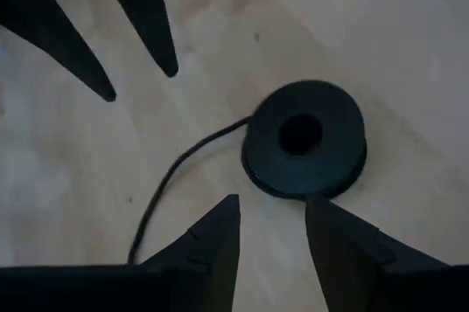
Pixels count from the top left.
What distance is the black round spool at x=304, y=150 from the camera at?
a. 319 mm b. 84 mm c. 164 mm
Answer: c
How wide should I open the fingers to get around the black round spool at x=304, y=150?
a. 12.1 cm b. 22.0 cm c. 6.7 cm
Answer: c
